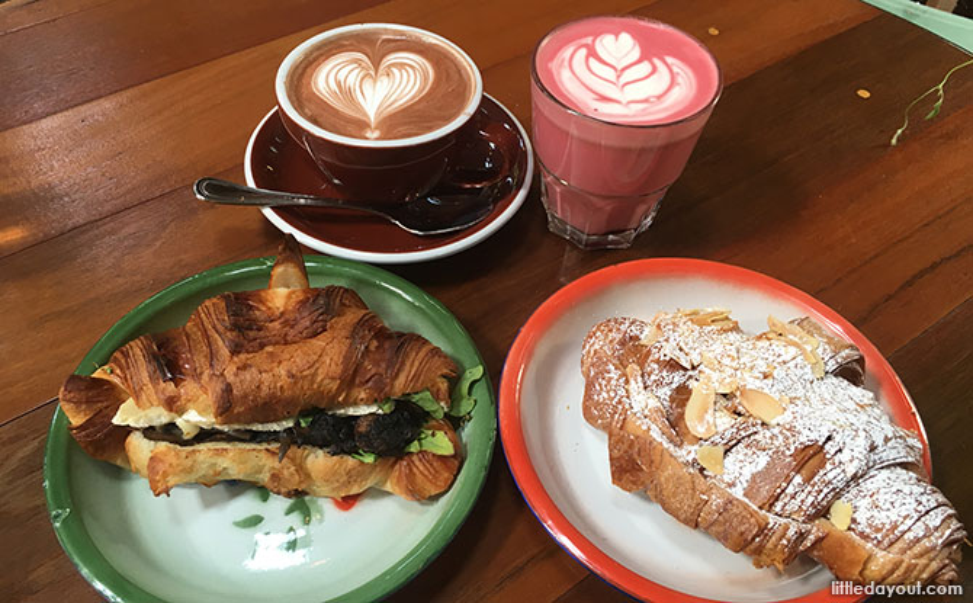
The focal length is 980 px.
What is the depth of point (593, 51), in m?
0.460
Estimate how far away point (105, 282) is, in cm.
44.8
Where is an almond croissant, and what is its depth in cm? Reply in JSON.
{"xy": [767, 445], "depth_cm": 36.1}
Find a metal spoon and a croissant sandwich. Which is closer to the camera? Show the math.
Metal spoon: pixel (400, 215), depth: about 47.1 cm
Croissant sandwich: pixel (275, 398), depth: about 37.7 cm
Comparison: 37.7 < 47.1
Answer: croissant sandwich
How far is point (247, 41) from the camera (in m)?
0.567
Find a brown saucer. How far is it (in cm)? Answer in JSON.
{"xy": [378, 234], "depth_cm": 46.4}
